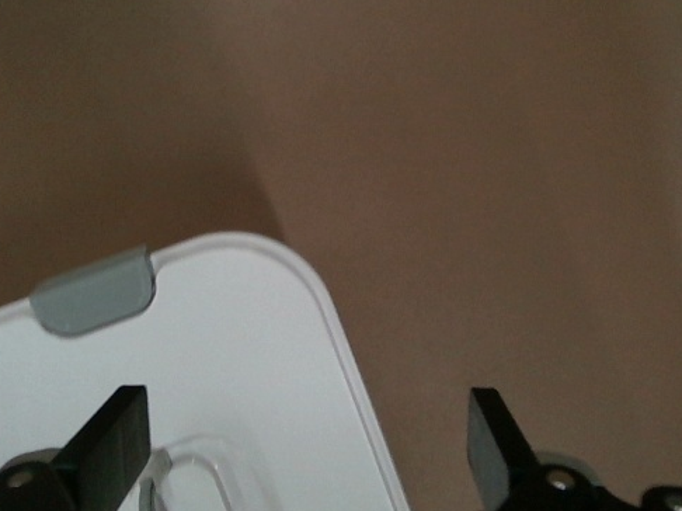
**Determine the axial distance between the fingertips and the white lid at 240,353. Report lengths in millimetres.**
128 millimetres.

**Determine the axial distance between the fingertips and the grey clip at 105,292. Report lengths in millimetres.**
122 millimetres.

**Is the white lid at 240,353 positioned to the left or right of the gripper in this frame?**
From what I can see, left.

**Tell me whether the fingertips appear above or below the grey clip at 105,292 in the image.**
In the image, the fingertips are below the grey clip at 105,292.

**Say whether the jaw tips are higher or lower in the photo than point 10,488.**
In the photo, the jaw tips appear higher than point 10,488.

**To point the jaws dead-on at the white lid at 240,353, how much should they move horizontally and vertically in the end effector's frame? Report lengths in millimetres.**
The gripper should go 45 millimetres to the left and 26 millimetres down.

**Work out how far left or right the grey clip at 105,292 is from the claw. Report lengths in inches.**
Estimate: 4.5 inches to the left.

